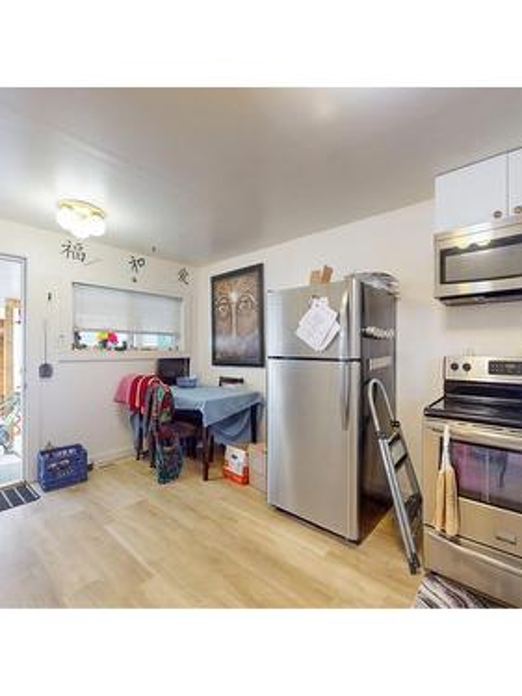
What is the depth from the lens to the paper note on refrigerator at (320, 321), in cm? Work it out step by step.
Edges: (327, 297), (301, 341)
True span across the view ≈ 31.5 cm
Apparent span = √((327 − 301)² + (341 − 297)²) = 51 px
Focal length ≈ 300 px
Depth = focal length × true span ÷ apparent span = 300 × 31.5 ÷ 51 = 185.3 cm
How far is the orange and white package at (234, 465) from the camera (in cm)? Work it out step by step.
Edges: (235, 445), (235, 483)
True span across the view ≈ 33.5 cm
Apparent span = 483 − 445 = 38 px
Depth = focal length × true span ÷ apparent span = 300 × 33.5 ÷ 38 = 264.5 cm
